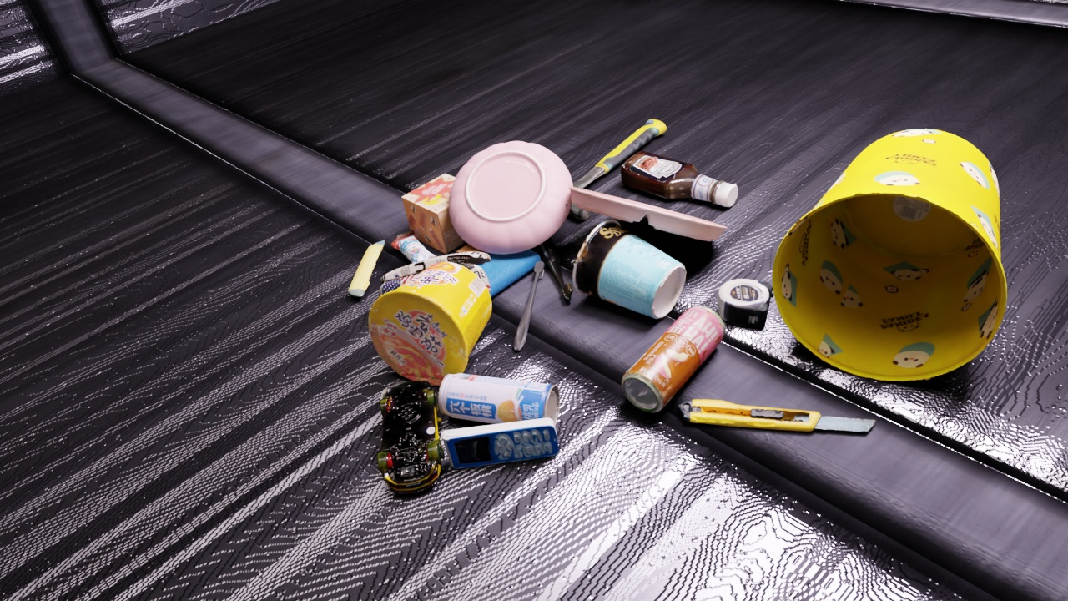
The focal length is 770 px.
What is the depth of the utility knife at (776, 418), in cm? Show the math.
Edges: (678, 408), (873, 425)
Physical size across the view ≈ 21.4 cm
Size in the image = √((873 − 678)² + (425 − 408)²) = 196 px
Depth = focal length × physical size ÷ size in the image = 770 × 21.4 ÷ 196 = 84.1 cm
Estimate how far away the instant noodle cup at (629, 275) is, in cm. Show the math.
Edges: (580, 248), (679, 298)
Physical size across the view ≈ 14.7 cm
Size in the image = √((679 − 580)² + (298 − 248)²) = 111 px
Depth = focal length × physical size ÷ size in the image = 770 × 14.7 ÷ 111 = 102.0 cm
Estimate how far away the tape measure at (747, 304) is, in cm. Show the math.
Edges: (717, 304), (769, 304)
Physical size across the view ≈ 6.7 cm
Size in the image = 769 − 717 = 52 px
Depth = focal length × physical size ÷ size in the image = 770 × 6.7 ÷ 52 = 99.2 cm
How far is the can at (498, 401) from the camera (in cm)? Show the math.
Edges: (437, 393), (559, 408)
Physical size across the view ≈ 14.3 cm
Size in the image = √((559 − 437)² + (408 − 393)²) = 123 px
Depth = focal length × physical size ÷ size in the image = 770 × 14.3 ÷ 123 = 89.5 cm
